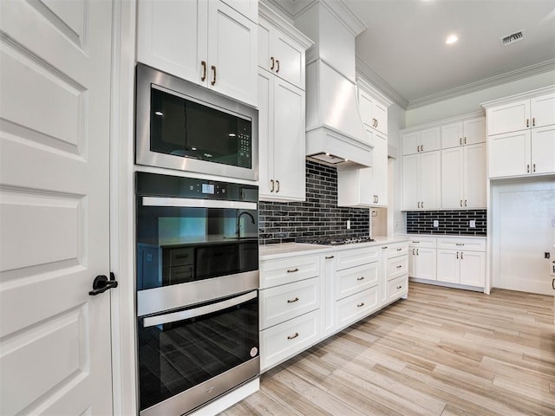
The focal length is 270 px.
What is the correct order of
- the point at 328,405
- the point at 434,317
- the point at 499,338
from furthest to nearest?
the point at 434,317 → the point at 499,338 → the point at 328,405

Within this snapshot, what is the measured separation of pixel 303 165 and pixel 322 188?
2.80ft

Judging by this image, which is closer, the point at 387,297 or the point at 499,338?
the point at 499,338

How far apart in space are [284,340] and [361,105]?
281 cm

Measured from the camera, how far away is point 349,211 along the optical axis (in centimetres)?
382

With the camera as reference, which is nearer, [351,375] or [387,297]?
[351,375]

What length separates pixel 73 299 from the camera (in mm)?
880

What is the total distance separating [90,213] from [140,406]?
2.99 ft

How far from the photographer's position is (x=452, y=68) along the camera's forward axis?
13.3 ft

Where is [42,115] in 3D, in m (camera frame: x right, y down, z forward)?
(-0.67, -0.26, 0.77)

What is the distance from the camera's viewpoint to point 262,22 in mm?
2145

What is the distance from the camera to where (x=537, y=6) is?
9.48 ft

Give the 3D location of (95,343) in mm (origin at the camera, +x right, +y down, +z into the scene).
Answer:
(-673, 503, 1003)

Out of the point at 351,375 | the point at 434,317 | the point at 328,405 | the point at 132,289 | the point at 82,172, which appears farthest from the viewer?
the point at 434,317

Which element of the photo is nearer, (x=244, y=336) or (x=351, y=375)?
(x=244, y=336)

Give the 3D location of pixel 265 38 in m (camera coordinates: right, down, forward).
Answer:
(-0.09, -1.37, 2.18)

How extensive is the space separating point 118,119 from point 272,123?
131 cm

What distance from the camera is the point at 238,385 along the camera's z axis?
1.64 m

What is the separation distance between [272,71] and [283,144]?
595 mm

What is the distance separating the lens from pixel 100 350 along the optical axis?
1022 mm

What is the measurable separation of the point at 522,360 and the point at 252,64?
308cm

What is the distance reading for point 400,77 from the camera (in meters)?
4.33

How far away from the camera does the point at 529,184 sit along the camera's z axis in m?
4.11
